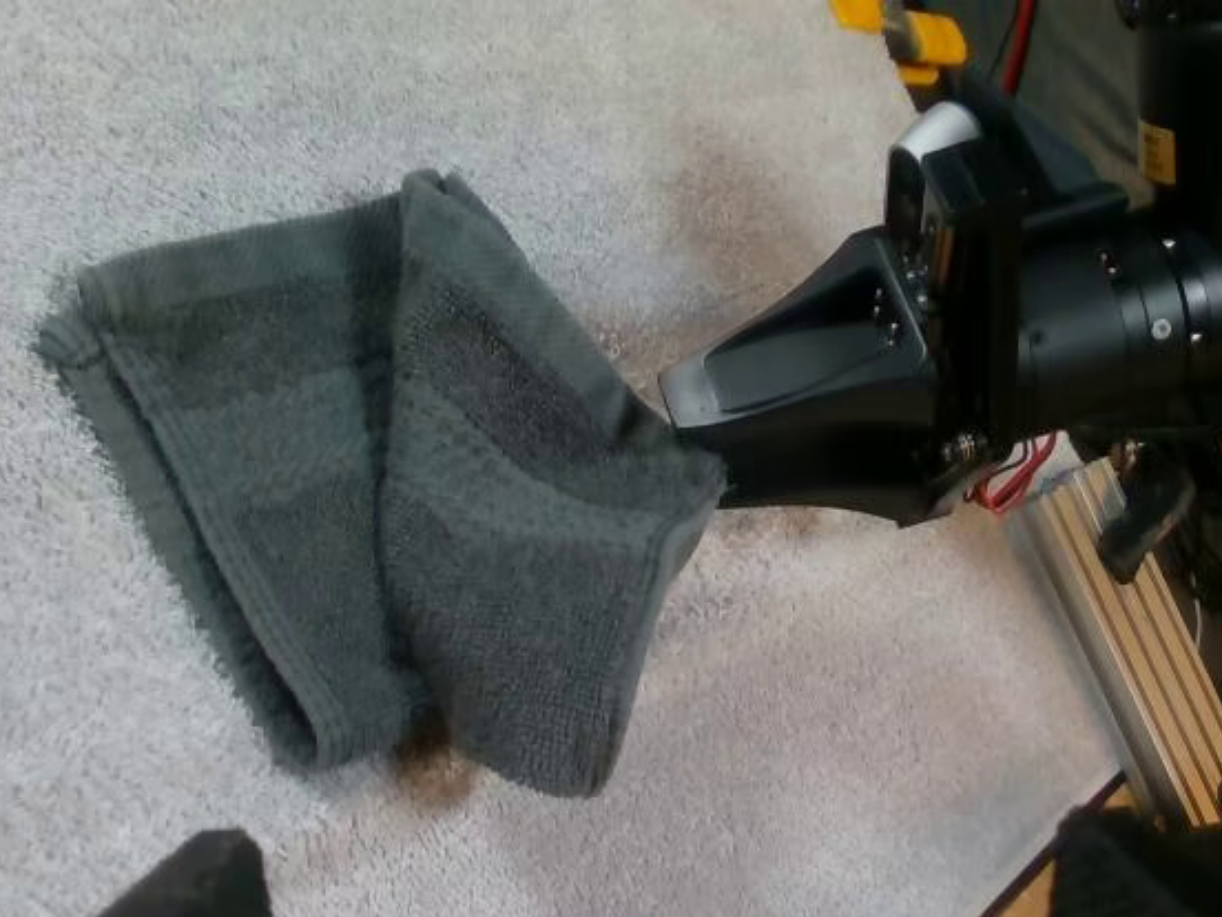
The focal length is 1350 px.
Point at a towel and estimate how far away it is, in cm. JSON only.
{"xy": [417, 534], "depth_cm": 34.9}
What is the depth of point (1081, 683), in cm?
57.6
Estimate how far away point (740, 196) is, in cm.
52.3
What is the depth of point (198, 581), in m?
0.322
